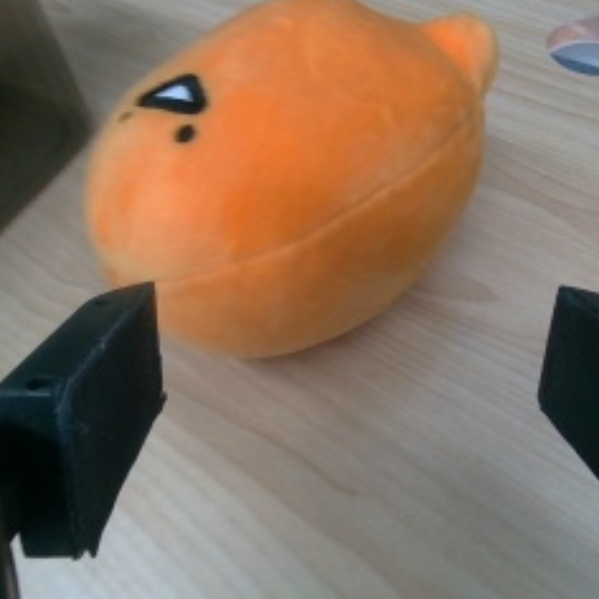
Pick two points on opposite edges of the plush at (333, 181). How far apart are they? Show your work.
Actual size ≈ 11.5 cm
Edge pixels: (98, 141), (466, 204)
Apparent size = √((466 - 98)² + (204 - 141)²) = 373 px
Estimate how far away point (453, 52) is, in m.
0.182
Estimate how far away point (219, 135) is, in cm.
14.7
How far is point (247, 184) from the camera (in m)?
0.144
